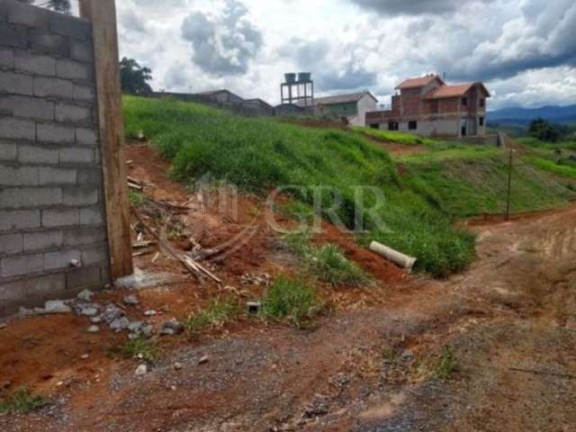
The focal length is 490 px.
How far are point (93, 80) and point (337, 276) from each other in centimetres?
367

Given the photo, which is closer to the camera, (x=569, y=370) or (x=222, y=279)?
(x=569, y=370)

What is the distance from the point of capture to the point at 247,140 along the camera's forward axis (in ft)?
31.1

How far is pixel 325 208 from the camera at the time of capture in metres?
8.74

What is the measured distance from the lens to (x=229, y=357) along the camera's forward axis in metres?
4.00

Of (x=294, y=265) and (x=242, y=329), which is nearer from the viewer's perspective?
(x=242, y=329)

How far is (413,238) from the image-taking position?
8336mm

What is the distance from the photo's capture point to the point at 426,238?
8.65 meters

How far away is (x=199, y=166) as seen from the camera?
8055 mm

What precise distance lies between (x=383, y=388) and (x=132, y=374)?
1908 mm

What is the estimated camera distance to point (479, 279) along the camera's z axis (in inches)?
296

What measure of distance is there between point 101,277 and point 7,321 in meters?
0.96

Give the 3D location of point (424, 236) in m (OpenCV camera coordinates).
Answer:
(2.47, 0.37, 8.78)

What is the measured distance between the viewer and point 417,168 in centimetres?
1738

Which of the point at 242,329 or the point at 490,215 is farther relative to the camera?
the point at 490,215

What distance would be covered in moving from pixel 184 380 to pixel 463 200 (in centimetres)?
1428

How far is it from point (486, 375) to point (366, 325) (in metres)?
1.43

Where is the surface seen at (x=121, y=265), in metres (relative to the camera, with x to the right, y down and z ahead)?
(-1.70, 0.51, 4.93)

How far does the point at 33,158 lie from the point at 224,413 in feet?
8.81

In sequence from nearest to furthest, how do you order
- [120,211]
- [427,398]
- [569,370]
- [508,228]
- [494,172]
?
[427,398] < [569,370] < [120,211] < [508,228] < [494,172]

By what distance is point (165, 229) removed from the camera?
6.24 meters

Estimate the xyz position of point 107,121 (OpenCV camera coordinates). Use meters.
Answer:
(-1.76, -0.92, 4.72)

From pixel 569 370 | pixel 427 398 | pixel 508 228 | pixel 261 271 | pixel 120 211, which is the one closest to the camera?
pixel 427 398
